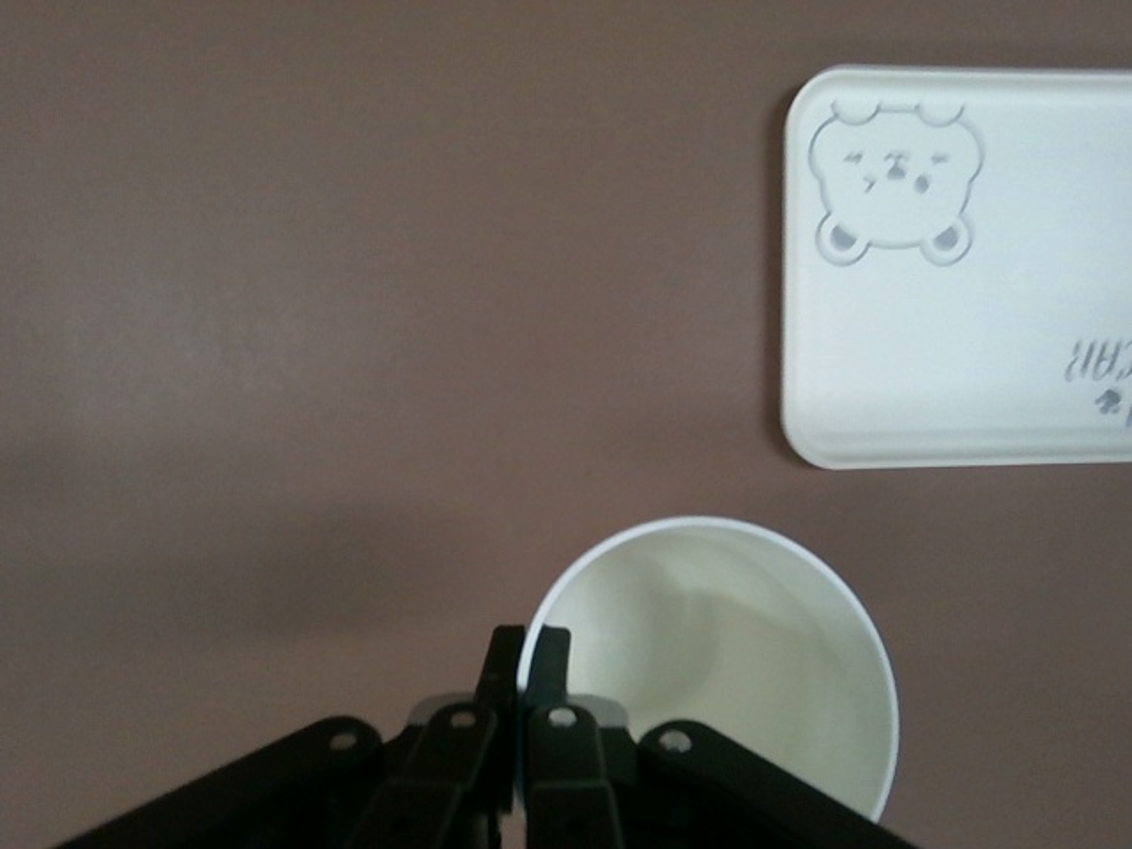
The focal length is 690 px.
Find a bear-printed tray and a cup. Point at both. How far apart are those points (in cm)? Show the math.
Bear-printed tray: pixel (957, 260), depth ≈ 39.5 cm
Cup: pixel (710, 619), depth ≈ 20.0 cm
Gap across the image ≈ 24.0 cm
Depth gap = 39.5 − 20.0 = 19.5 cm
Straight-line distance = √(gap across the image² + depth gap²) = √(24.0² + 19.5²) = 30.9 cm
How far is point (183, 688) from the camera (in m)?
0.38
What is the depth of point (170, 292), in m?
0.36
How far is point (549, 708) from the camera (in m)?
0.12
